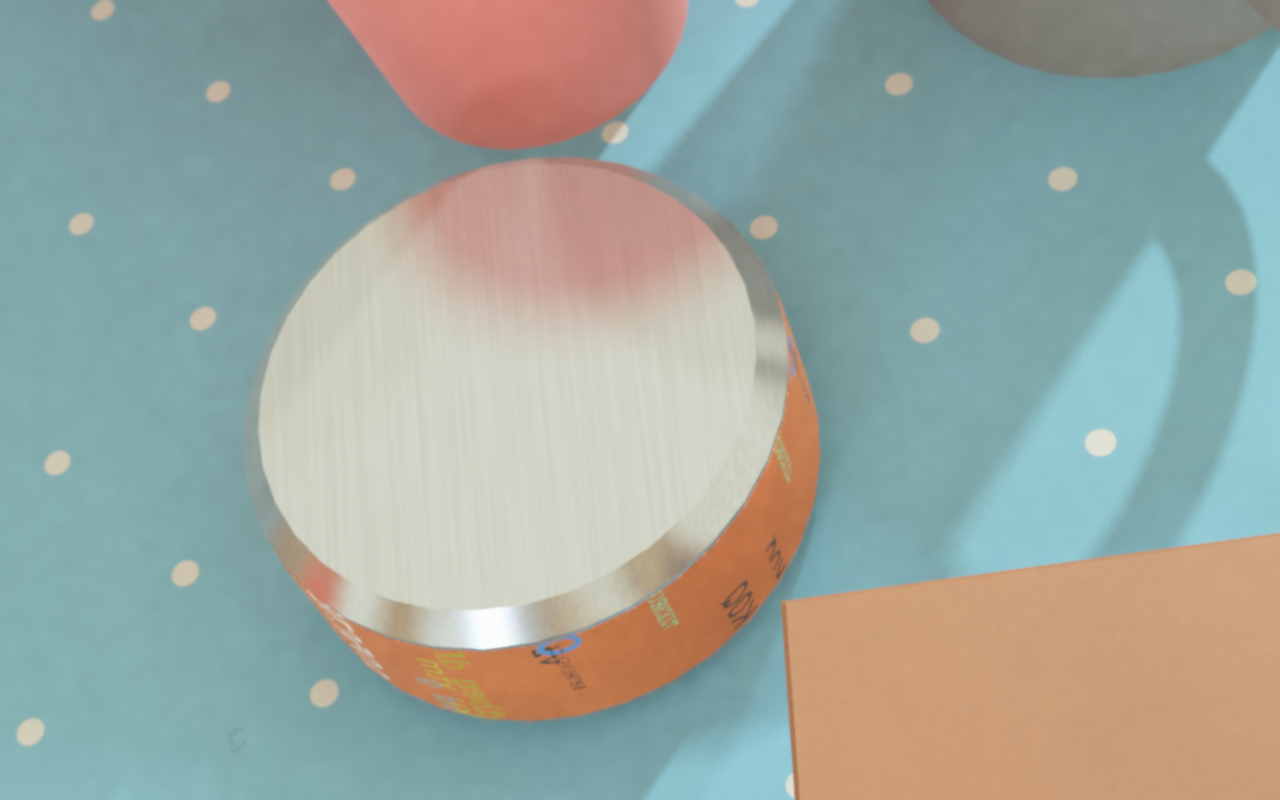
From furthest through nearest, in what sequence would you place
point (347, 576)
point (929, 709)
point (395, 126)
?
point (395, 126), point (347, 576), point (929, 709)

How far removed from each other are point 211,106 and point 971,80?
0.458 feet

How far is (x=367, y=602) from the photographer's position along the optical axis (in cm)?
36.7

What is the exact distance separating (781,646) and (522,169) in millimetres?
84

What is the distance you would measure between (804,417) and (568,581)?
48 millimetres

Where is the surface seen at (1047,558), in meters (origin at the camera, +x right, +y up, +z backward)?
(0.061, -0.024, -0.383)

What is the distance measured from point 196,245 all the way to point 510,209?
3.22 inches

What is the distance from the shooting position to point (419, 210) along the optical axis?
0.399 metres

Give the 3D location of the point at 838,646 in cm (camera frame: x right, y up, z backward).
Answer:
(2.6, -3.2, -33.0)

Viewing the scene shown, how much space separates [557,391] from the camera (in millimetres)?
376

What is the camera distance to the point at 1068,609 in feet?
1.067

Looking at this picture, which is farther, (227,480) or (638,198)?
(227,480)

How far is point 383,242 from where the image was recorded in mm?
398

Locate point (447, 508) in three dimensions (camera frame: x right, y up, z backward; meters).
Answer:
(-0.028, -0.016, -0.370)

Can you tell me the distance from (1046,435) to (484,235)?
0.092 metres

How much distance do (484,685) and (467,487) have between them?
1.16 inches

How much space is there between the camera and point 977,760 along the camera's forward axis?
1.043 ft

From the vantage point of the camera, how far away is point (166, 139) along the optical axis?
0.466m

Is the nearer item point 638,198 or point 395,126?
point 638,198

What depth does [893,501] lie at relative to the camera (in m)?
0.394

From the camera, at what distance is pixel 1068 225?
1.349 ft

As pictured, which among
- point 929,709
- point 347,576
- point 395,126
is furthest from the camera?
point 395,126
